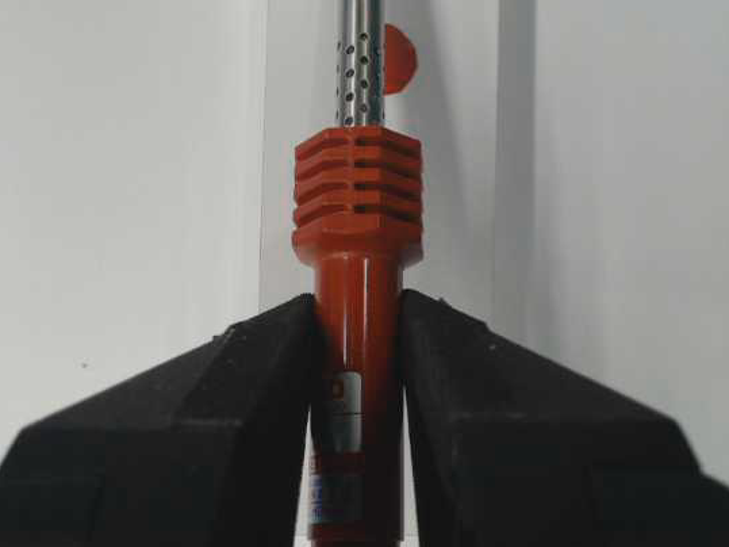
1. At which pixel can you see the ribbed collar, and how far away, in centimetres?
column 359, row 205, 12.9 cm
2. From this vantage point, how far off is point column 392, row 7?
20.8 cm
